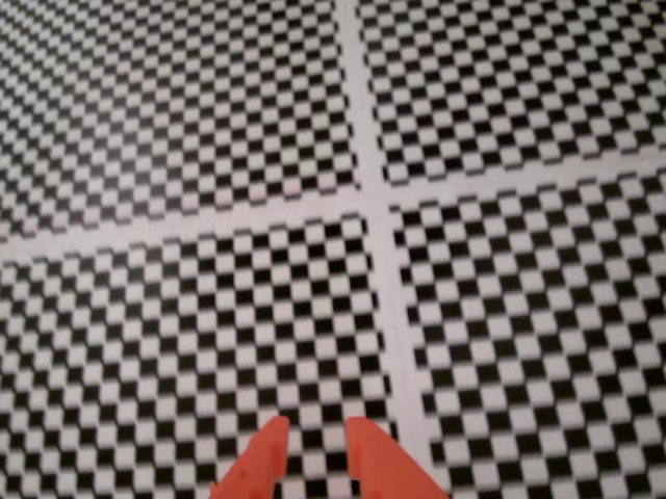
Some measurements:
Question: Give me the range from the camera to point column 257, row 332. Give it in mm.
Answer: Measured from the camera, point column 257, row 332 is 102 mm away.

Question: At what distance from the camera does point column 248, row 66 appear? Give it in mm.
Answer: The range from the camera to point column 248, row 66 is 122 mm.

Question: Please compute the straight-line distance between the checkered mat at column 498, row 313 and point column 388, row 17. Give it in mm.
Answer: The Euclidean distance from the checkered mat at column 498, row 313 to point column 388, row 17 measures 104 mm.

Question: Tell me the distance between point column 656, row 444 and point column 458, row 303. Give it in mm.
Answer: Point column 656, row 444 and point column 458, row 303 sit about 62 mm from each other.

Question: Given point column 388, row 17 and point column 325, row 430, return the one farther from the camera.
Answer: Between point column 388, row 17 and point column 325, row 430, the one lying at greater depth is point column 388, row 17.

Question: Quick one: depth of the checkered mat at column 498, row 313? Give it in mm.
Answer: The depth of the checkered mat at column 498, row 313 is 100 mm.

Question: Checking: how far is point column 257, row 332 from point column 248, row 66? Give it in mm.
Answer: The real-world distance between point column 257, row 332 and point column 248, row 66 is approximately 88 mm.

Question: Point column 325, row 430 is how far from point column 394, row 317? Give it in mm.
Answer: The direct distance between point column 394, row 317 and point column 325, row 430 works out to 35 mm.

